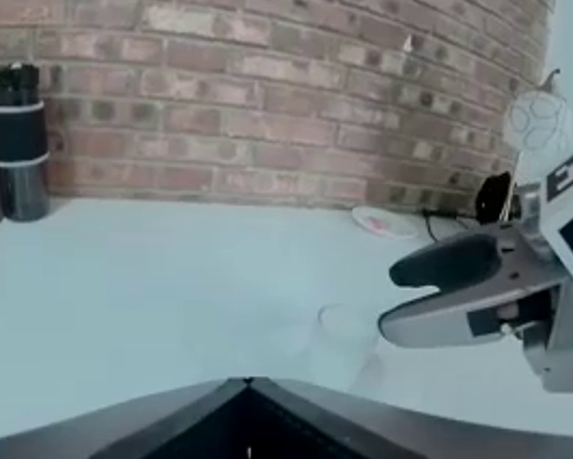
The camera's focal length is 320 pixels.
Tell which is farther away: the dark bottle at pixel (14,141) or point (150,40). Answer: point (150,40)
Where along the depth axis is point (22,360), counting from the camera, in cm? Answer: I'd say 23.6 centimeters.
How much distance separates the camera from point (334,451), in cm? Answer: Somewhere near 6.4 centimeters.
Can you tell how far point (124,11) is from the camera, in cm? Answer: Maybe 44.9 centimeters.
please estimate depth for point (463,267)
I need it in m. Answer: I'd estimate 0.263 meters.
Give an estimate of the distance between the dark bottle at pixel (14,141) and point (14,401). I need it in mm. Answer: Best guess: 376 millimeters.
